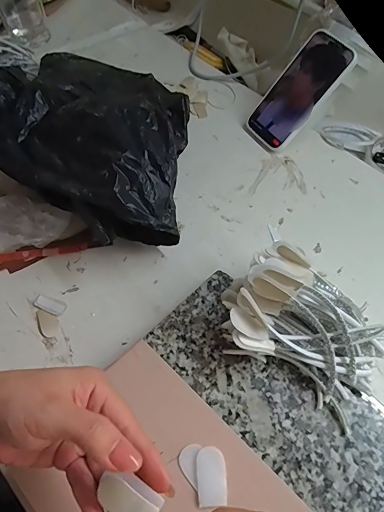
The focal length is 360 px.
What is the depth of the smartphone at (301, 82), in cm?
54.2
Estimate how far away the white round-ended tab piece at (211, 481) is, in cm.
31.4
